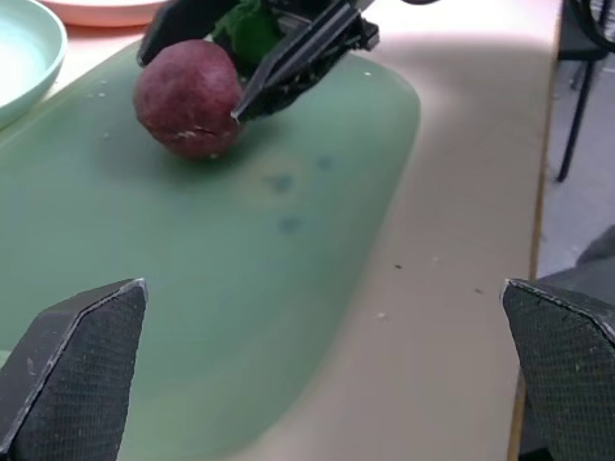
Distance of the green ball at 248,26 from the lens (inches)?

11.7 inches

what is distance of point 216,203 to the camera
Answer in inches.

9.9 inches

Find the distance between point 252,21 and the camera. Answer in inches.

11.7 inches

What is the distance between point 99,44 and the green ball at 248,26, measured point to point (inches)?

5.0 inches

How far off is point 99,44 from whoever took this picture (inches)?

14.1 inches

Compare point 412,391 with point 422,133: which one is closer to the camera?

Point 412,391

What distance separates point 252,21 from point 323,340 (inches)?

7.6 inches

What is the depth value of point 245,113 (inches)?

9.5 inches

